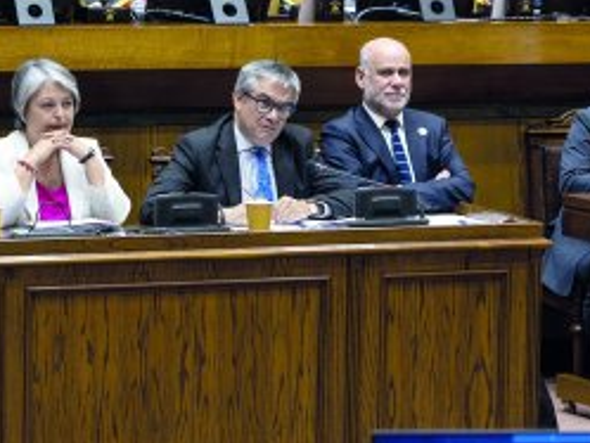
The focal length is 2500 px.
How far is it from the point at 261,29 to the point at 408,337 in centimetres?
157

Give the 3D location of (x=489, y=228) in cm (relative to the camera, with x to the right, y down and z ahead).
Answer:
(54, 2, 699)

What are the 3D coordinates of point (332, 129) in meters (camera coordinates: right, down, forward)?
(0.12, -0.29, 7.76)

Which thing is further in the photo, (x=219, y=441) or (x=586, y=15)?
(x=586, y=15)

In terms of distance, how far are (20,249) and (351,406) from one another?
104cm

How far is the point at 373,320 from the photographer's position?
6.85 metres

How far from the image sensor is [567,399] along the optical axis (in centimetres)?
812

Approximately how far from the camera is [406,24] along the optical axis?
8.31 meters

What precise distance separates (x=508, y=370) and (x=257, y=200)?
0.85 m

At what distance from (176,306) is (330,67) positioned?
1800mm

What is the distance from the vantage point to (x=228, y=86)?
8.29 m

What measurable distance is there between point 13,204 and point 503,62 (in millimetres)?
2328

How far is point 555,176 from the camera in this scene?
839cm

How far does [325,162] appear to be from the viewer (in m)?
7.75

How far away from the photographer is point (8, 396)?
6509 mm

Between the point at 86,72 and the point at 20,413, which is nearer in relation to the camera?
the point at 20,413

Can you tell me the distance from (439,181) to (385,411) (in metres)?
1.06

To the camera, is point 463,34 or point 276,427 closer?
point 276,427

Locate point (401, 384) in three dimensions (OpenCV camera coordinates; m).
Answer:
(0.29, 0.45, 6.90)

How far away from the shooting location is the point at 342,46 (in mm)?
8186

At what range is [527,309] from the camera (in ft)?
23.0
